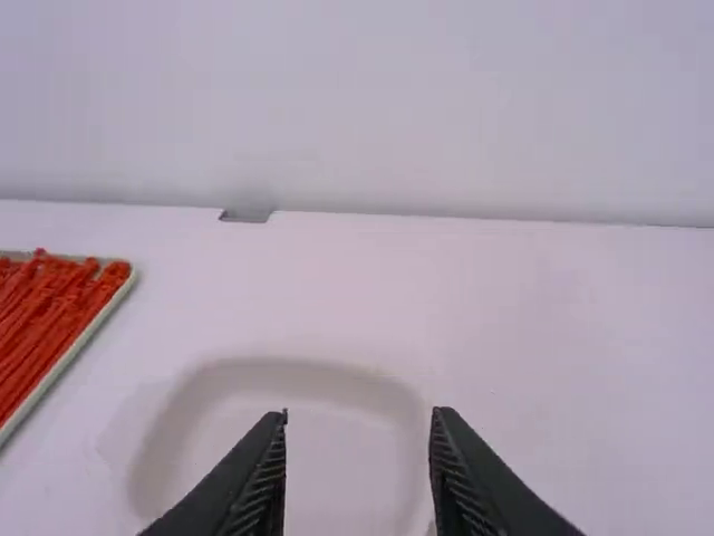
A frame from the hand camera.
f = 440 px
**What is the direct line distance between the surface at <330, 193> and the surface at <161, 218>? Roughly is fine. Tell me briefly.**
Straight line: 23 centimeters.

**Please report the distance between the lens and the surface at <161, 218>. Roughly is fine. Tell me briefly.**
57 centimeters, roughly.

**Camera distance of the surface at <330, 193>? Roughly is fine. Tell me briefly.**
Maybe 57 centimeters.

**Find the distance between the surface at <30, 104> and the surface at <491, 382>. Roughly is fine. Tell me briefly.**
Estimated: 64 centimeters.

